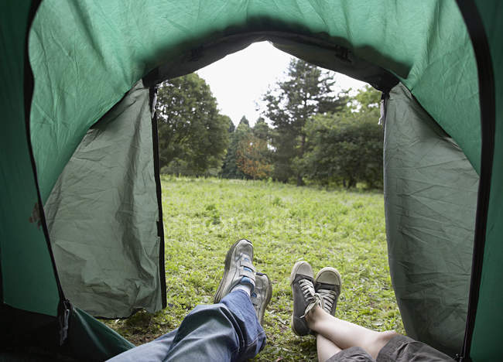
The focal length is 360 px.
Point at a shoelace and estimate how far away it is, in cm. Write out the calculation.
Location: (310, 295)
Endpoints: (305, 279), (313, 307)
Span in pixels = sqrt((313 - 305)**2 + (307 - 279)**2) = 29 px
Real span ~ 9.9 cm
Distance = focal length * real span / span in pixels = 360 * 9.9 / 29 = 122.9 cm
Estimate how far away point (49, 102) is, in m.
0.841
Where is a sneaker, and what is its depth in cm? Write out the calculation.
Location: (302, 296)
Endpoints: (302, 335), (303, 261)
Span in pixels = sqrt((303 - 302)**2 + (335 - 261)**2) = 74 px
Real span ~ 25.1 cm
Distance = focal length * real span / span in pixels = 360 * 25.1 / 74 = 122.1 cm
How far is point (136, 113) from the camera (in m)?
1.127
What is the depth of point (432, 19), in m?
0.870
